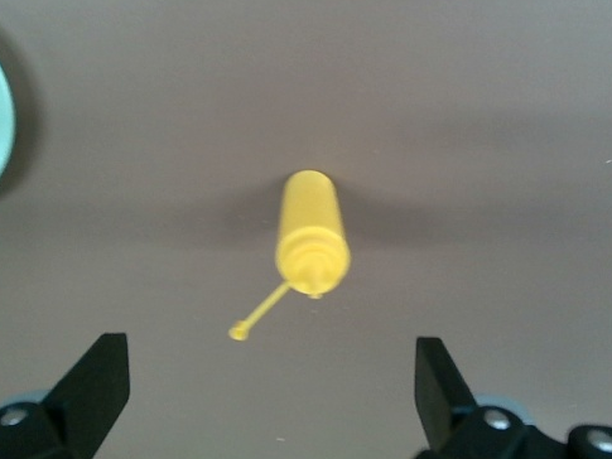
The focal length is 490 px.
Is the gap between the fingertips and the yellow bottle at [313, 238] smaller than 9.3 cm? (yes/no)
No.
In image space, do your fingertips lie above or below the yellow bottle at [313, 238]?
Below.
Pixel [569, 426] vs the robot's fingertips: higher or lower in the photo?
Lower.
